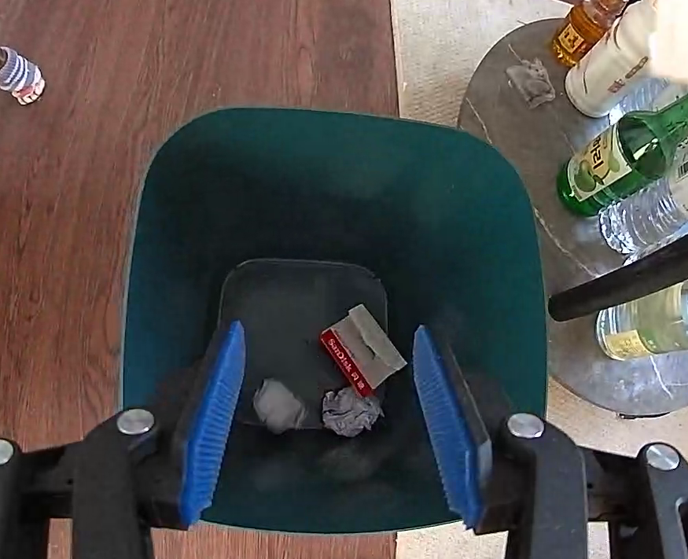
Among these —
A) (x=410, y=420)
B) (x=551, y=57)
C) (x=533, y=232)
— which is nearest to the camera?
(x=533, y=232)

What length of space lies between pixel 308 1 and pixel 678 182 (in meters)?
0.535

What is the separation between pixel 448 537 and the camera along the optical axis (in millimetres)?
492

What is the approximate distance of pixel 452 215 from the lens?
345 mm

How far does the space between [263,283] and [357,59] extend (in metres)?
0.323

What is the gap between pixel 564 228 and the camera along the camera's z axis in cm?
44.0

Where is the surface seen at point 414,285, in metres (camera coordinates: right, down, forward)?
(0.067, 0.006, 0.454)

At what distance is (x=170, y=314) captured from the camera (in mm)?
303

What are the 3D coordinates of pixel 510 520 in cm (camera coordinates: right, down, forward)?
(2.7, 4.0, 6.9)

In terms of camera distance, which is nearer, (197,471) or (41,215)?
(197,471)

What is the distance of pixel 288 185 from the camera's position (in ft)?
1.133

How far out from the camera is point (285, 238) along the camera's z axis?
46.3cm

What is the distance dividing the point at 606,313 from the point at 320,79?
436mm

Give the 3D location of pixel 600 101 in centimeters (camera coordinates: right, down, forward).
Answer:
(28.0, -18.1, 44.2)

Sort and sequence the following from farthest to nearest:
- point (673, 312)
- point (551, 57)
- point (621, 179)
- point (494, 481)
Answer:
1. point (551, 57)
2. point (621, 179)
3. point (673, 312)
4. point (494, 481)

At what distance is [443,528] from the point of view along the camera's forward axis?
49.4 centimetres

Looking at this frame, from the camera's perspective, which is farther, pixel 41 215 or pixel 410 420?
pixel 41 215

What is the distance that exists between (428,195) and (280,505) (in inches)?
9.15

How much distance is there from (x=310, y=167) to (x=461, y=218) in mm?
113

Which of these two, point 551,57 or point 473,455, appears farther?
point 551,57

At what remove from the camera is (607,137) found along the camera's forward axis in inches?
14.12

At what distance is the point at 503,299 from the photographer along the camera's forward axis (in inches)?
11.69

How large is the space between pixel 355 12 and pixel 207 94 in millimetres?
246
